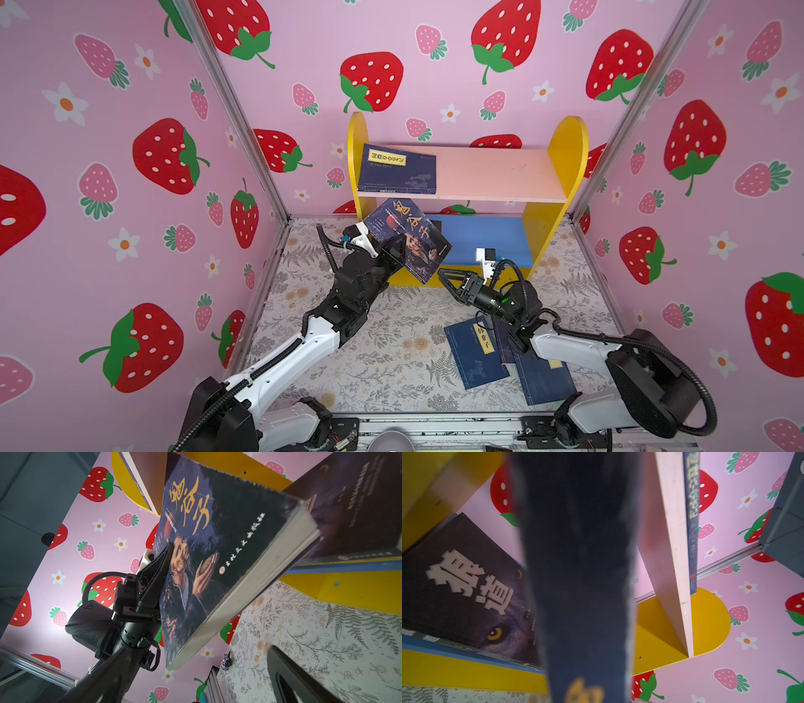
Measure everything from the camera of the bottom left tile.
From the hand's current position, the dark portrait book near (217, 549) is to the right.
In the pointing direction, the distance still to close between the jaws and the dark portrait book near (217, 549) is 3.4 cm.
